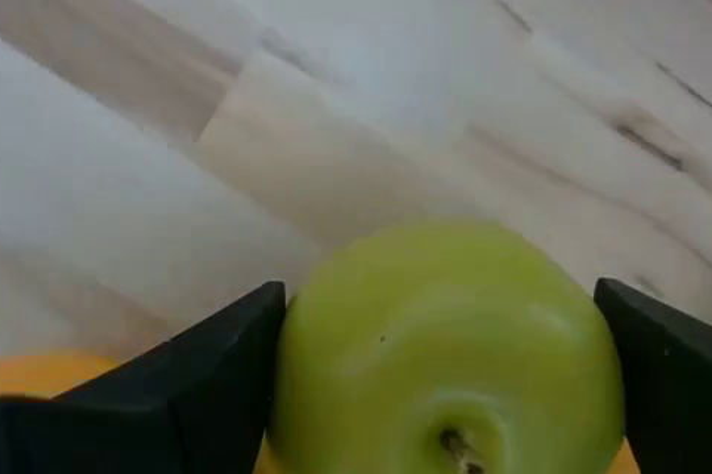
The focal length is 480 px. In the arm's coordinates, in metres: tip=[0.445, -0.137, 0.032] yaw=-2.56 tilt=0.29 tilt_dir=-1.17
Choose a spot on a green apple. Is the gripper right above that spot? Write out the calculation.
Green apple: pixel (447, 353)
Going straight down, the gripper lands at: (427, 303)
Offset right in the picture ≈ -0.001 m
Offset up in the picture ≈ 0.000 m
Picture right, in the arm's axes = (cos(yaw), sin(yaw)) = (cos(-2.56), sin(-2.56)) = (-0.836, -0.549)
Picture up, in the arm's axes = (-sin(yaw), cos(yaw)) = (0.549, -0.836)
Move = offset right * picture right + offset up * picture up = -0.001 * (-0.836, -0.549) + 0.000 * (0.549, -0.836) = (0.001, 0.001) m
Target = tip + move = (0.445, -0.137) + (0.001, 0.001) = (0.446, -0.136) m
Distance to move = sqrt(0.001^2 + 0.001^2) = 0.001 m
Lined up (within 0.02 m)? 0.001 < 0.02, so yes
